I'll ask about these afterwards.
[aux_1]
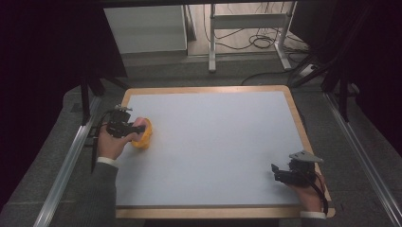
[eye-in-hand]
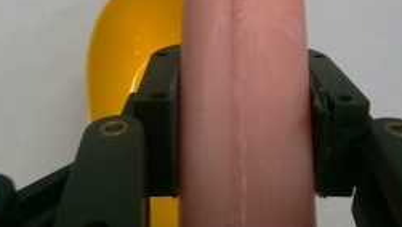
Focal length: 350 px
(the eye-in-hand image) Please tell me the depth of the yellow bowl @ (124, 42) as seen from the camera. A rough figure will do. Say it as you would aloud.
sixteen centimetres

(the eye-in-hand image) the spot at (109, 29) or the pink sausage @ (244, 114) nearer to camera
the pink sausage @ (244, 114)

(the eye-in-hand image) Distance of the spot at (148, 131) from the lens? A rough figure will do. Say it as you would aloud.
eight centimetres

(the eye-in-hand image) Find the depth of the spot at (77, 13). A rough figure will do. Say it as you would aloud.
twenty-one centimetres

